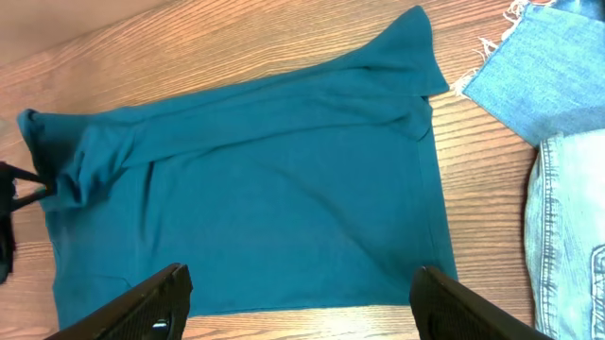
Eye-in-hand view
The side offset from the fingertips to the fabric at <536, 86> works out to 26.6 cm to the right.
The off-center distance of the plain mid-blue garment at <259, 180> from the gripper centerline is 6.1 cm to the left.
The along-axis distance from the fingertips to the fabric at <536, 86> works out to 28.1 cm.
In the pointing direction, the distance still to close between the jaws and the plain mid-blue garment at <259, 180> is 33.0 cm.
